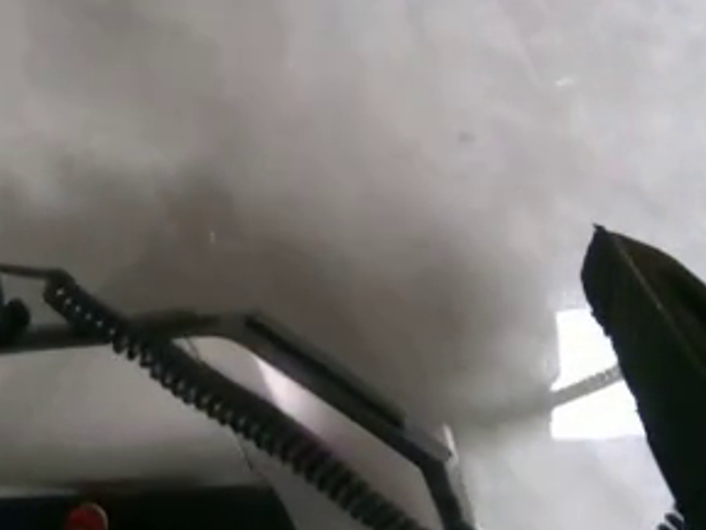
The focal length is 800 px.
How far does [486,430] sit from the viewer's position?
2.383 feet

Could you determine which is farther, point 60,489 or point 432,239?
point 432,239

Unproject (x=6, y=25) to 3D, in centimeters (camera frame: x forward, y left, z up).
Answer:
(69.7, 31.6, 21.9)

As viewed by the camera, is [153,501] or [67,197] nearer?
[153,501]

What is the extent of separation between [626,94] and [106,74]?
433mm

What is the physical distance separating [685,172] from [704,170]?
0.014 m

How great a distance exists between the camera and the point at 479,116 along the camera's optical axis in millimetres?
679

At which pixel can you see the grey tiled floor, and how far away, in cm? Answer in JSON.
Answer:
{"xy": [182, 33], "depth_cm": 68.5}

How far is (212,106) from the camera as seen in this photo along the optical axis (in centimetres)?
69.1

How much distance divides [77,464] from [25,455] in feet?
0.118

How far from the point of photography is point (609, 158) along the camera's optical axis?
679 mm

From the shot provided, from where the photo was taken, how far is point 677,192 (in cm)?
68.3

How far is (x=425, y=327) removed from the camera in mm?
711

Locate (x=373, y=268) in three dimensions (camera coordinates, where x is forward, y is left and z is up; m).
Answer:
(0.703, -0.016, -0.003)

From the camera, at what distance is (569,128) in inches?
26.65

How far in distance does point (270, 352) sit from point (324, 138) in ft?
0.822

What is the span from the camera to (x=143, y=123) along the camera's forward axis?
2.288 ft

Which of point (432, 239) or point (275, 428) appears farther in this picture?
point (432, 239)
